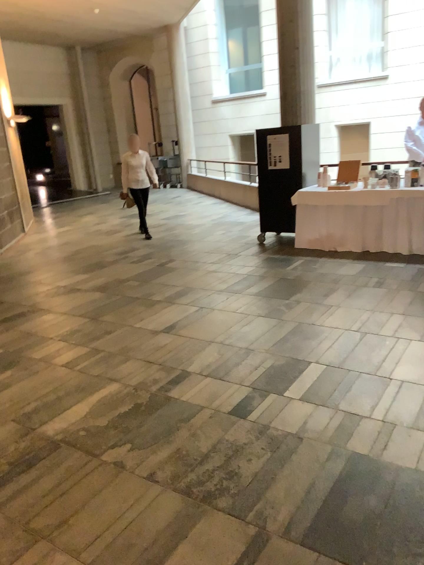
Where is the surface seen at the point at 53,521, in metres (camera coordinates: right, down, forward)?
(-0.66, 0.99, 1.94)

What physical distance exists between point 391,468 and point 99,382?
5.99 ft

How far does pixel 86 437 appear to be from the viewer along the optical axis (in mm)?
2484

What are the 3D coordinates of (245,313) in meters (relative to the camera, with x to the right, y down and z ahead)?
(0.28, 0.28, 4.03)

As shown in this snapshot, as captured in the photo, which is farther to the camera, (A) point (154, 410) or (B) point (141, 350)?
(B) point (141, 350)

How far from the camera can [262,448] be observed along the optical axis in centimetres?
228

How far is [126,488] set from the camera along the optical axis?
2086 mm

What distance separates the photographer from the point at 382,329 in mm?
3496

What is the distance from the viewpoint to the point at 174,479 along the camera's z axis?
211 cm

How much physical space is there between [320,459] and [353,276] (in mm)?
2940

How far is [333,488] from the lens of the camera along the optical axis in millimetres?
1981

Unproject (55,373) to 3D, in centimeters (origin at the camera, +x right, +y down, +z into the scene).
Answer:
(-109, 64, 325)

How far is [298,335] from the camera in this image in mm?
3514

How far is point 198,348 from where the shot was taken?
11.3 feet

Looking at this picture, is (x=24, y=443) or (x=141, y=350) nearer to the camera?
(x=24, y=443)

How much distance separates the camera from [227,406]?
105 inches

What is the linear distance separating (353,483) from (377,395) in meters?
0.75

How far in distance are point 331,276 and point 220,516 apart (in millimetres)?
3357

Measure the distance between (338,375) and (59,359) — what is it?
198 cm

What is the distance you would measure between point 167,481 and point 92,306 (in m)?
2.71
